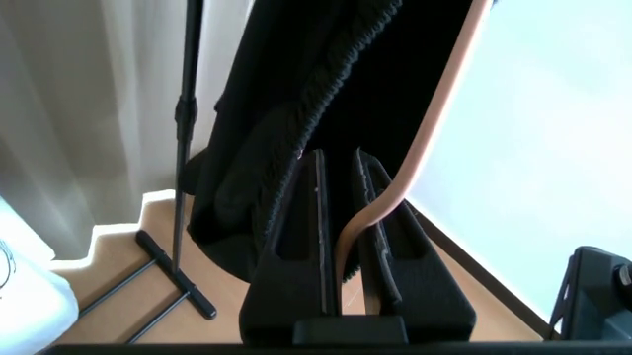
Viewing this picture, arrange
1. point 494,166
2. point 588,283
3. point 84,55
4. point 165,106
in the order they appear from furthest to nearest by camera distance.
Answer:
1. point 494,166
2. point 165,106
3. point 84,55
4. point 588,283

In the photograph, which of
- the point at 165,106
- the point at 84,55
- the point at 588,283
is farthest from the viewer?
the point at 165,106

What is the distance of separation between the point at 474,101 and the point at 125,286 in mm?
1354

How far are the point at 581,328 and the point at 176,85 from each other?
0.897 m

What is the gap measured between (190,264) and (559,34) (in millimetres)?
1389

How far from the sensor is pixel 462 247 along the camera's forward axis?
144.9 centimetres

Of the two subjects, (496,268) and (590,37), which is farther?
(496,268)

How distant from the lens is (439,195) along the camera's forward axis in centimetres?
142.0

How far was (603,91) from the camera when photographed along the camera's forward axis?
90.3cm

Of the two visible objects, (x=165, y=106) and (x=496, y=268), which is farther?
(x=496, y=268)

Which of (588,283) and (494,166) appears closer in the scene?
(588,283)

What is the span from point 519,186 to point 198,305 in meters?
1.213

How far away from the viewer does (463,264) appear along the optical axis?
4.798 feet

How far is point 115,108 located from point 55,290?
393mm

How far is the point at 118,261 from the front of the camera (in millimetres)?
1070

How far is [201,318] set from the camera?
106.2 centimetres

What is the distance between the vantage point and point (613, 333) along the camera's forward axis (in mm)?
384

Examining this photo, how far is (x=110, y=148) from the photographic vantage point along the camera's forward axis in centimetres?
80.8

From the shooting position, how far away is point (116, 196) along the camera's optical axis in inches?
38.20

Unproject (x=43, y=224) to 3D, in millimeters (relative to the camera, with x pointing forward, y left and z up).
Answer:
(784, 656, -114)

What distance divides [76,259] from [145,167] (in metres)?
0.379

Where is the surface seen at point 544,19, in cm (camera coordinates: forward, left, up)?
(92.1, -68.0, 46.3)

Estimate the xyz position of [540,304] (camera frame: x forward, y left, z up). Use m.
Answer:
(1.310, -0.952, -0.524)
